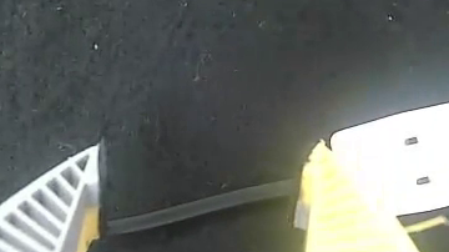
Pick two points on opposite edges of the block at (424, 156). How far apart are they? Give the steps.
Physical span ≈ 3.0 cm
Edge pixels: (413, 110), (437, 209)
Span in pixels = √((437 − 413)² + (209 − 110)²) = 102 px
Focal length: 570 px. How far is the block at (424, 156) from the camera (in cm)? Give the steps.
Depth = focal length × physical span ÷ span in pixels = 570 × 3.0 ÷ 102 = 16.8 cm
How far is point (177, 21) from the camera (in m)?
0.192
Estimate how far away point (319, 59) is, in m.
0.197
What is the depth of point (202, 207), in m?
0.174
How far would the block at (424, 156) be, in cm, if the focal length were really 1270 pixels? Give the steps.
Depth = focal length × physical span ÷ span in pixels = 1270 × 3.0 ÷ 102 = 37.4 cm
